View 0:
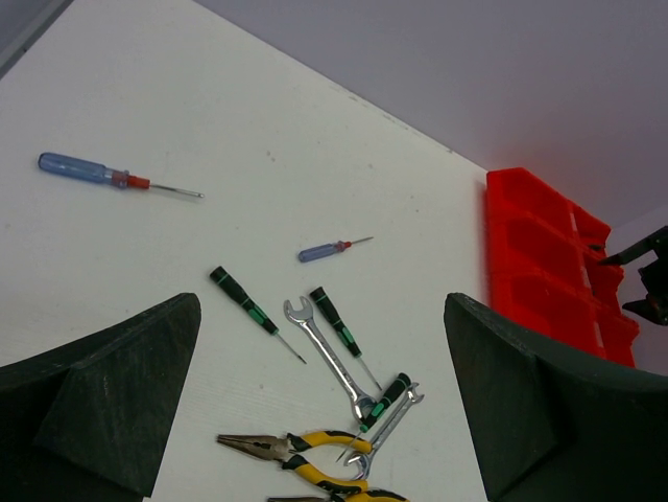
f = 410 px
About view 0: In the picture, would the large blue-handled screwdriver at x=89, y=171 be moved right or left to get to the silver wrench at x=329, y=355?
Right.
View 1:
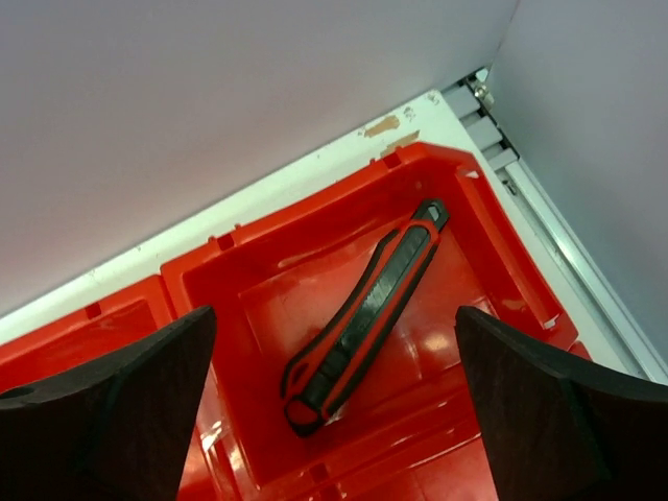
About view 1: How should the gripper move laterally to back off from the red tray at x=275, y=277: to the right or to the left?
Right.
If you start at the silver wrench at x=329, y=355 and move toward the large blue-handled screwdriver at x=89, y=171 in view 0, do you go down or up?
Up.
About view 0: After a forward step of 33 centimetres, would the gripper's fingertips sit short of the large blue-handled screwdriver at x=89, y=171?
No.
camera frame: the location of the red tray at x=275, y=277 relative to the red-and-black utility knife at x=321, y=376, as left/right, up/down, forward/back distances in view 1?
Left 3.1 centimetres, then up 5.2 centimetres, then forward 3.8 centimetres.
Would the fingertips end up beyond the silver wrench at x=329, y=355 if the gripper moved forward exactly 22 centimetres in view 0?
Yes.
